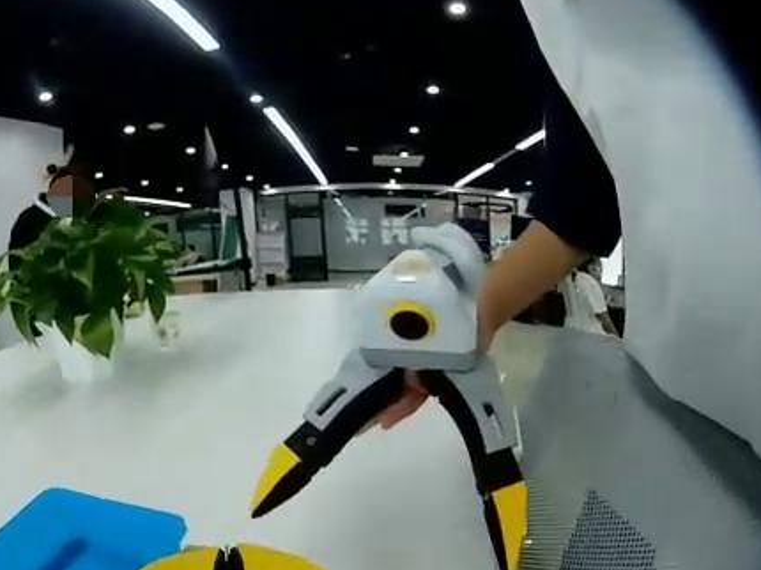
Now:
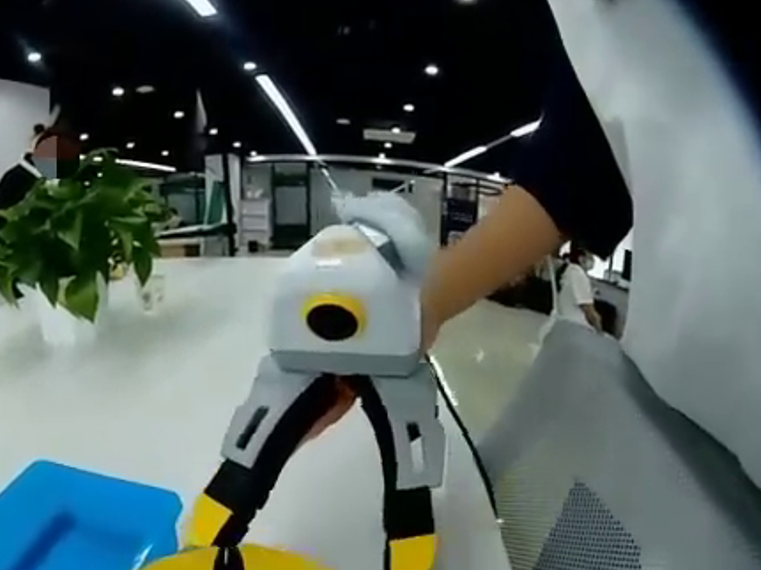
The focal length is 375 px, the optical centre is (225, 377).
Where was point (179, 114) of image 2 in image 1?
[191, 150]
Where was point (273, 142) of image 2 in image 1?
[284, 174]
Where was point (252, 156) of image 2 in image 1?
[265, 189]
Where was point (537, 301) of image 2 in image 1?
[551, 315]
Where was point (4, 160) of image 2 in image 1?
[19, 200]
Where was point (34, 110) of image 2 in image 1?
[47, 150]
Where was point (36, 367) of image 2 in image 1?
[55, 402]
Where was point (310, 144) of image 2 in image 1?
[321, 173]
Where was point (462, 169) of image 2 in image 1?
[472, 188]
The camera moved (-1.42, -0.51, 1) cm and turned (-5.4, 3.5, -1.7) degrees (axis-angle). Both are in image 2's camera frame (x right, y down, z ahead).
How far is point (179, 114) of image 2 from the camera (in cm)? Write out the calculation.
Match in image 1: (191, 150)
Lens distortion: too large to triangulate
Depth by eye ~ 414.6 cm
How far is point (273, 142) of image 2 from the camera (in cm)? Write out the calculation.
Match in image 1: (284, 174)
Lens distortion: too large to triangulate
Depth by eye ~ 491.9 cm
